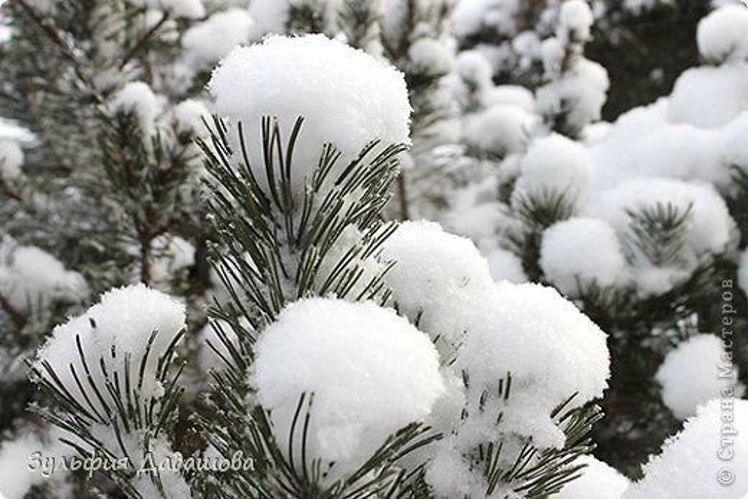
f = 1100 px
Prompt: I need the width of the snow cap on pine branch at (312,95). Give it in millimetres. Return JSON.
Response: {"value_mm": 85}

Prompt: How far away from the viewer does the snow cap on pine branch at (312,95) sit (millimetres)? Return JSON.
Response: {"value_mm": 460}

